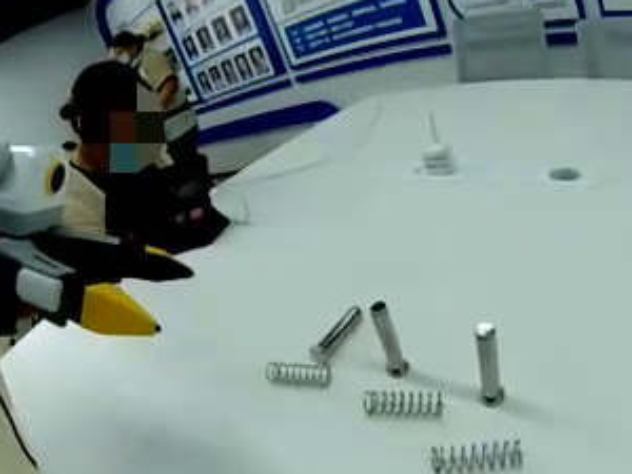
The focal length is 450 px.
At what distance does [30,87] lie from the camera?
145.68 inches

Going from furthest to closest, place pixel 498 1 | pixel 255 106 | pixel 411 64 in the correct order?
1. pixel 255 106
2. pixel 411 64
3. pixel 498 1

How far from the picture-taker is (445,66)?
2.23 meters

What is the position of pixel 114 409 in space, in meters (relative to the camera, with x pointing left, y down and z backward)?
(0.196, 0.159, -0.371)

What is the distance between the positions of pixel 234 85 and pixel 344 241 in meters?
3.17

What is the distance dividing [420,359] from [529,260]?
14.3cm

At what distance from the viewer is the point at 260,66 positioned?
3.08 metres

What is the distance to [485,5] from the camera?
1.88 metres

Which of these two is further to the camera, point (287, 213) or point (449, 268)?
point (287, 213)

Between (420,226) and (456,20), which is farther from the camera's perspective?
(456,20)

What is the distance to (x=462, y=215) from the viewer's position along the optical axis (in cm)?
46.1

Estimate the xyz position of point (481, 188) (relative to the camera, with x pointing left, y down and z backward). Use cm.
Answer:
(-19.7, -6.3, -50.6)

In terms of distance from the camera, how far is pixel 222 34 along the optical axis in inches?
122.41

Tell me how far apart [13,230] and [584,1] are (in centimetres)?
219.2

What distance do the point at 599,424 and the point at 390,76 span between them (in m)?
2.54

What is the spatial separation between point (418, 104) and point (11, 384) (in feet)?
3.25

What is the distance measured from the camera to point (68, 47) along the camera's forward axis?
156.42 inches

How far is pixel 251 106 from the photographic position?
337.1 centimetres

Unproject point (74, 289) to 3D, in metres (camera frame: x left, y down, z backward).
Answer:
(0.136, 0.025, -0.222)

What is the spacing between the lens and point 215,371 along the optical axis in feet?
1.21

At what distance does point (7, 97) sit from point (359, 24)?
3.51 metres

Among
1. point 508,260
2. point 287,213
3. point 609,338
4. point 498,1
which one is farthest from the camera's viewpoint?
point 498,1

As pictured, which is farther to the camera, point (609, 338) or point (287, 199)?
point (287, 199)
